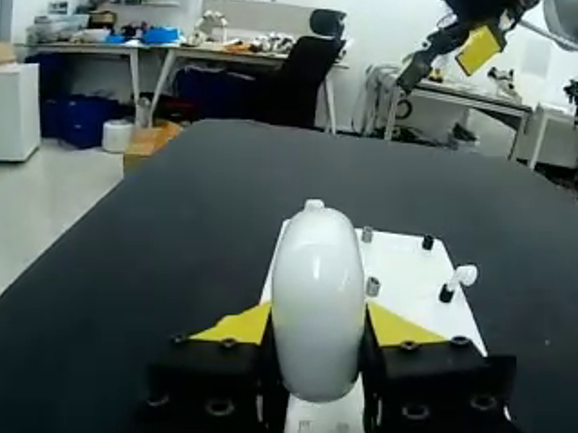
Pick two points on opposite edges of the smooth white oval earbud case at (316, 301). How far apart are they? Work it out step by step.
Physical size ~ 2.6 cm
Endpoints: (272, 301), (365, 301)
Size in pixels = 365 - 272 = 93 px
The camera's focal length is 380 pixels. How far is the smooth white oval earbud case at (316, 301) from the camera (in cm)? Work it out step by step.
Depth = focal length * physical size / size in pixels = 380 * 2.6 / 93 = 10.6 cm
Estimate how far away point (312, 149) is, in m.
0.619
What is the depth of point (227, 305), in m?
0.252
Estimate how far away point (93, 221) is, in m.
0.314
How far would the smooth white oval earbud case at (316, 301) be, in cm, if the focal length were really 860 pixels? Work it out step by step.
Depth = focal length * physical size / size in pixels = 860 * 2.6 / 93 = 24.0 cm
